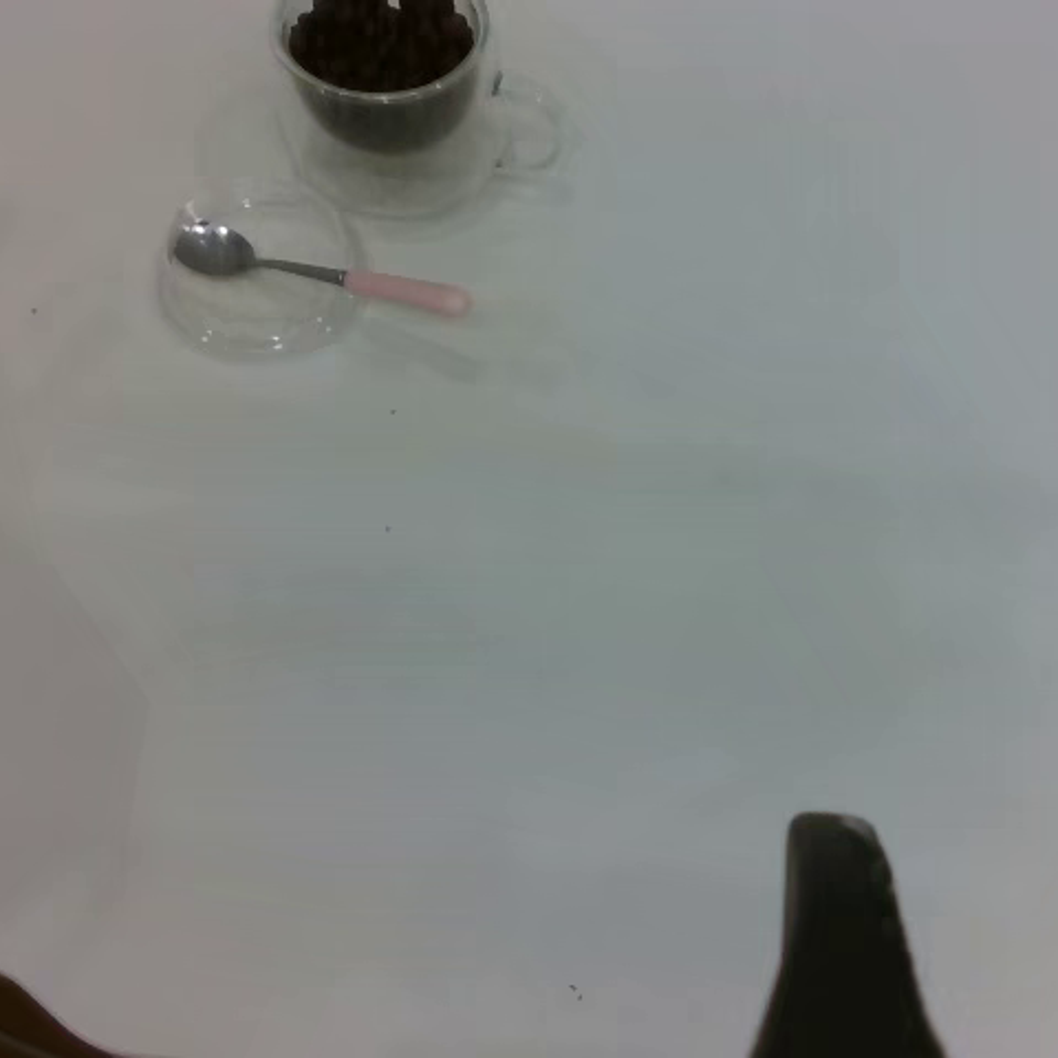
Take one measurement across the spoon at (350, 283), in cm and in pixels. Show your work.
Real size ≈ 12.7 cm
Opposite edges: (175, 240), (464, 312)
Size in the image = √((464 − 175)² + (312 − 240)²) = 298 px
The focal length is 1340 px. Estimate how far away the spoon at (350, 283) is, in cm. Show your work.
Distance from the camera = focal length × real size ÷ size in the image = 1340 × 12.7 ÷ 298 = 57.1 cm
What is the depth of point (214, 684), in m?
0.487
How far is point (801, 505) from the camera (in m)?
0.536
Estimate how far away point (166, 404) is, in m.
0.543
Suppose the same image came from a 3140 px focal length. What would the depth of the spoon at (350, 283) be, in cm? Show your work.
Distance from the camera = focal length × real size ÷ size in the image = 3140 × 12.7 ÷ 298 = 133.8 cm
